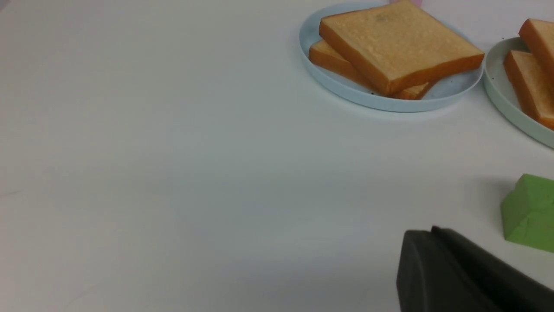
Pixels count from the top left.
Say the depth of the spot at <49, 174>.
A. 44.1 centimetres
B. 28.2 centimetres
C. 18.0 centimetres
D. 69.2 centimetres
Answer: B.
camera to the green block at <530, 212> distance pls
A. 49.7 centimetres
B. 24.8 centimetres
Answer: B.
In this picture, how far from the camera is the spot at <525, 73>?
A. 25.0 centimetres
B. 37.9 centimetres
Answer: B.
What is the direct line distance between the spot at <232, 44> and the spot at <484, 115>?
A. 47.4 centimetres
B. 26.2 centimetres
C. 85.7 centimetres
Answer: B.
